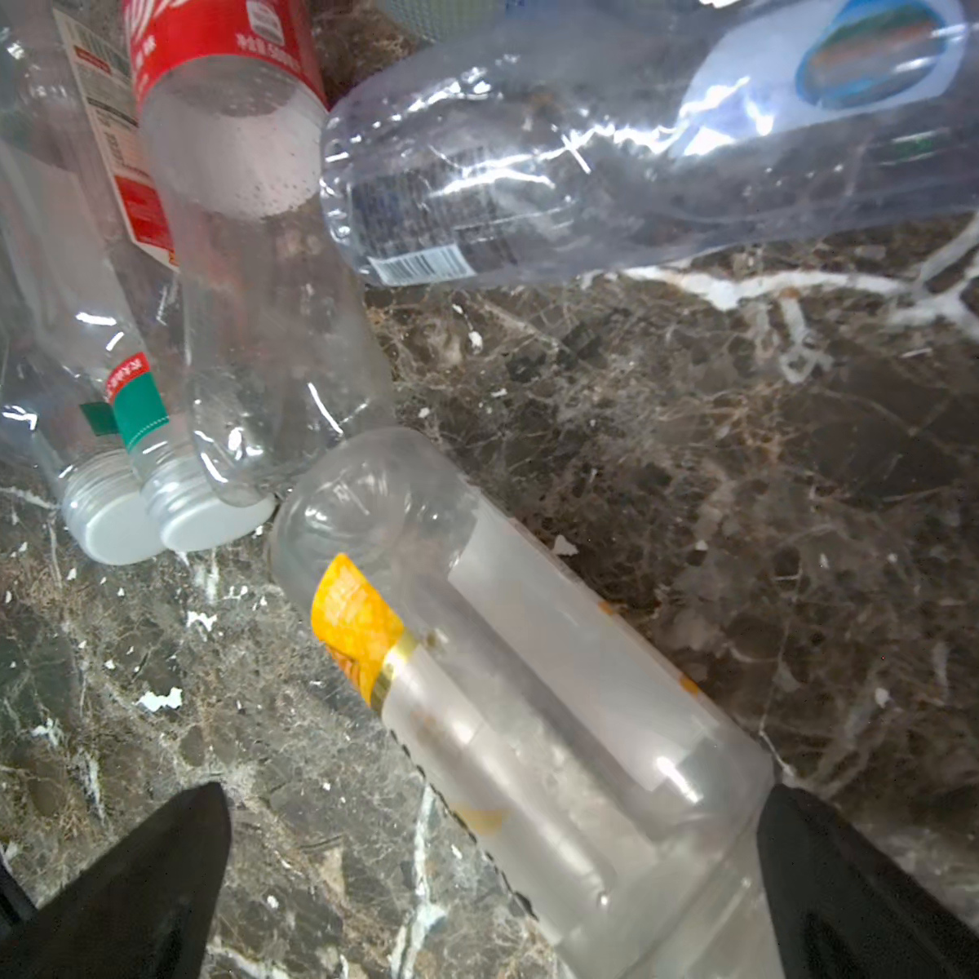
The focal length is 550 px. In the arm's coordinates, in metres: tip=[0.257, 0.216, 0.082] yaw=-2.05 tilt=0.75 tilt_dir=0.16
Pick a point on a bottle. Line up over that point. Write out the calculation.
Bottle: at (400, 600)
Going straight down, the gripper lands at: (602, 721)
Offset right in the picture ≈ -0.029 m
Offset up in the picture ≈ 0.034 m
Picture right, in the arm's axes = (cos(yaw), sin(yaw)) = (cos(-2.05), sin(-2.05)) = (-0.461, -0.887)
Picture up, in the arm's axes = (-sin(yaw), cos(yaw)) = (0.887, -0.461)
Move = offset right × picture right + offset up × picture up = -0.029 × (-0.461, -0.887) + 0.034 × (0.887, -0.461) = (0.044, 0.010) m
New position = tip + move = (0.257, 0.216) + (0.044, 0.010) = (0.301, 0.226) m
Distance to move = √(0.044² + 0.010²) = 0.045 m
Already lined up (within 0.02 m)? 0.045 ≥ 0.02, so no
